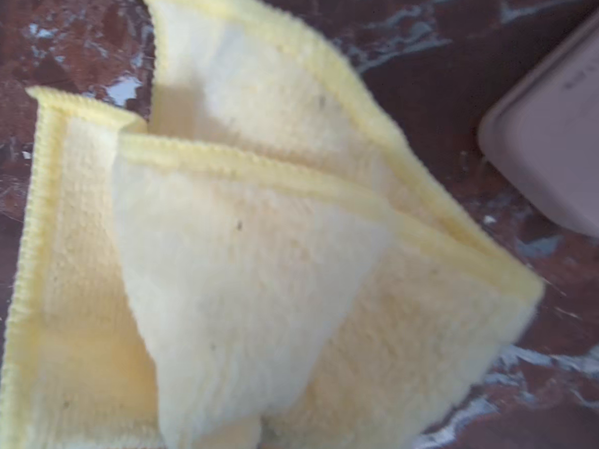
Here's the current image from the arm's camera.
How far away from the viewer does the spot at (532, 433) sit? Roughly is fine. 0.21 meters
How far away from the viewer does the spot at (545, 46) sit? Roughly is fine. 0.19 meters
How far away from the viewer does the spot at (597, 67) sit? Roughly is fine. 0.16 meters
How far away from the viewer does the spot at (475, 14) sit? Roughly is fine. 0.19 meters
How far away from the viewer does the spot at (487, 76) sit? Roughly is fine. 0.19 meters
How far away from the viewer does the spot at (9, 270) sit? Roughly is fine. 0.20 meters
